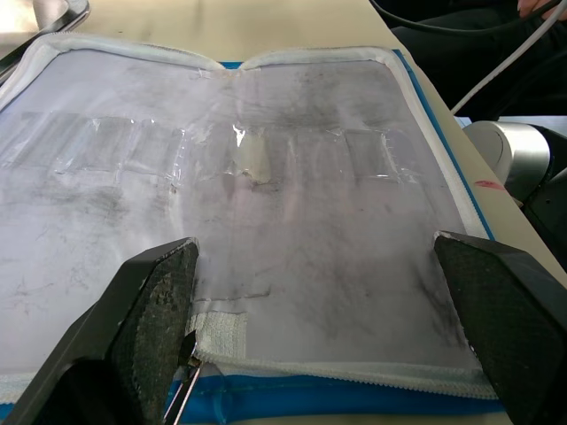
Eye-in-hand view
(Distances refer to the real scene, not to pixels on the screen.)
Between point column 399, row 68 and point column 493, row 328, the distance is 0.125 m.
A straight line from point column 425, row 308 to point column 30, row 214 would be 0.117 m long.
The image puts point column 285, row 125 at a depth of 0.135 m.
Point column 399, row 68 lies at roughly 0.159 m from the camera.
Between point column 167, row 231 and point column 493, row 328, the nearer to the camera turns out to be point column 493, row 328.
